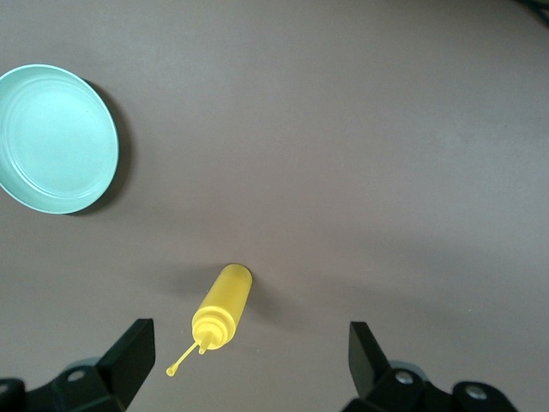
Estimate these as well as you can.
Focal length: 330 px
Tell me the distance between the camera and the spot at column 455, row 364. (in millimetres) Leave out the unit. 482
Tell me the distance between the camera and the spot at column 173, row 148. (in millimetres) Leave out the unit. 461
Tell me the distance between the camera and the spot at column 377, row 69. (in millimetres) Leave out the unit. 419
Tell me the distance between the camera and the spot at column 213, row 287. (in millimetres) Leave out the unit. 417
